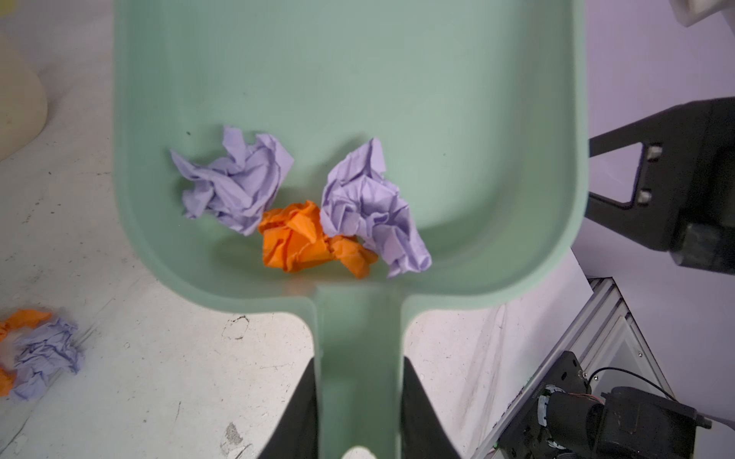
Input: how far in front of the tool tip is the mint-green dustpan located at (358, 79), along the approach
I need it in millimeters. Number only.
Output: 49
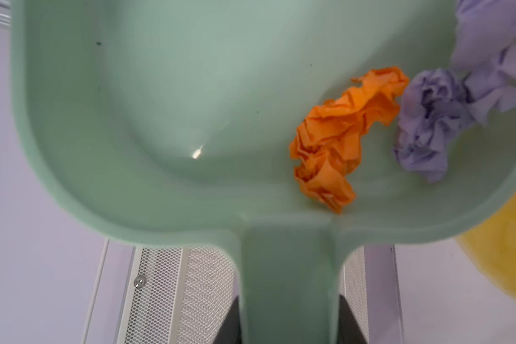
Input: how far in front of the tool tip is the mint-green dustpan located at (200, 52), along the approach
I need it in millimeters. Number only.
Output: 37
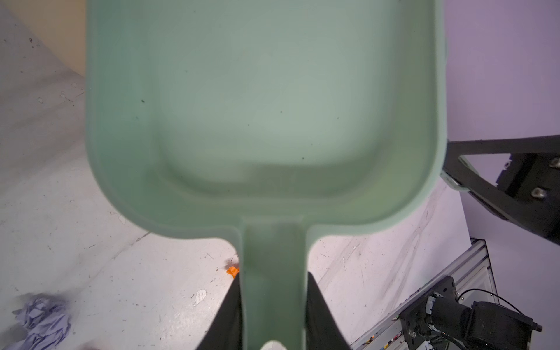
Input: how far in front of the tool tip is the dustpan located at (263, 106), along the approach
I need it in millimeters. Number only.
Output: 35
